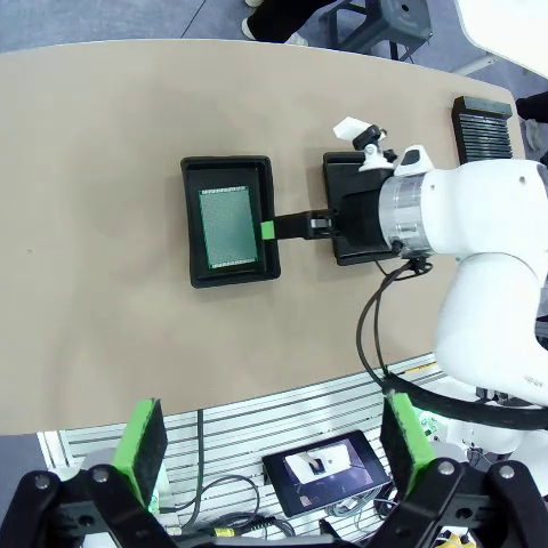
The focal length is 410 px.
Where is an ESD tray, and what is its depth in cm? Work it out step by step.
Position in the image: (194, 227)
Endpoints: (225, 156), (236, 284)
Span in pixels = √((236 - 225)² + (284 - 156)²) = 128 px
Real span ≈ 19.1 cm
Depth = focal length · real span / span in pixels = 410 · 19.1 / 128 = 61.2 cm
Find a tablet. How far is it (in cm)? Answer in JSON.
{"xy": [324, 468], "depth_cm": 80.0}
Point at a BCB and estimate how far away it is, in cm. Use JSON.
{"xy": [227, 225], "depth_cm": 62.6}
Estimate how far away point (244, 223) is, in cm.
63.5
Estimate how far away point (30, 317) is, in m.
0.526
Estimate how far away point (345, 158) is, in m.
0.671
